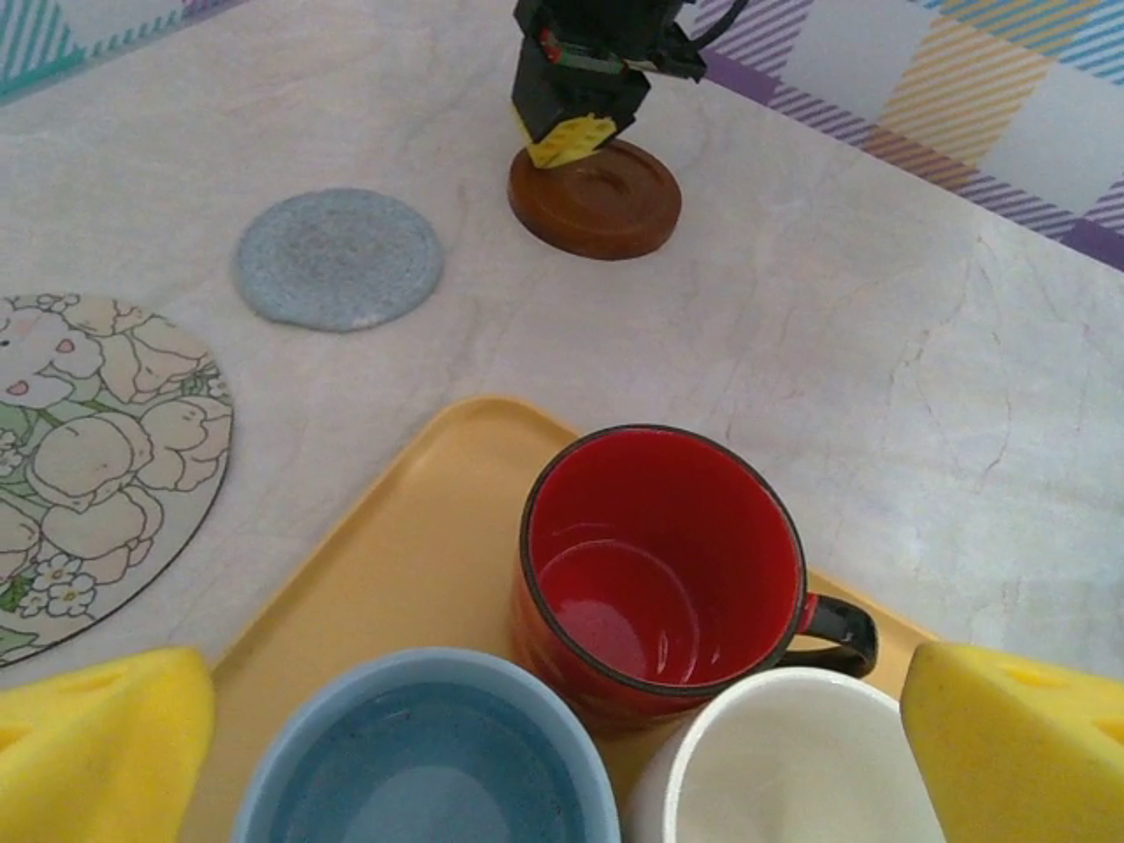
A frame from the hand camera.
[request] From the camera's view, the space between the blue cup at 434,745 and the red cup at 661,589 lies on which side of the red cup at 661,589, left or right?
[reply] Left
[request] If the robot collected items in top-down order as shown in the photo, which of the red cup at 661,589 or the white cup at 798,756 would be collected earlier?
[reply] The red cup
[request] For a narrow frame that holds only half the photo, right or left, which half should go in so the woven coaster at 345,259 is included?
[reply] Left
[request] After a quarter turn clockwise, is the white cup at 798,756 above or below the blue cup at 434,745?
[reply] Below
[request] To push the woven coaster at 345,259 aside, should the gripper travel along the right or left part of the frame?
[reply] Left
